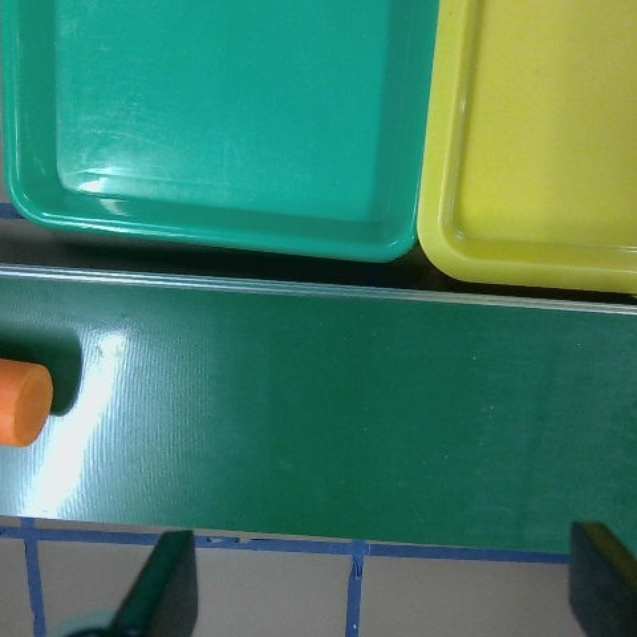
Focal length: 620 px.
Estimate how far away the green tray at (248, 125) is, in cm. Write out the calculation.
Actual span ≈ 24.4 cm
Edges: (4, 130), (424, 130)
Span in pixels = 424 - 4 = 420 px
Depth = focal length · actual span / span in pixels = 620 · 24.4 / 420 = 36.0 cm
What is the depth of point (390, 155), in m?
0.377
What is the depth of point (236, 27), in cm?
36.1
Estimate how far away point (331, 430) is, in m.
0.351
